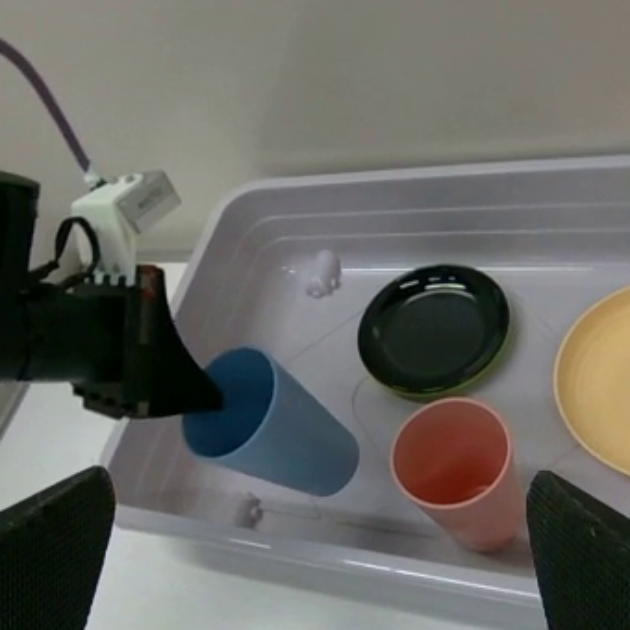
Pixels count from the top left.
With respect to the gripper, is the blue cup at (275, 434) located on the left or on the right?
Going by the photo, left.
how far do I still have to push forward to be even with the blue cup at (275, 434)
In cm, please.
21.3 cm more.
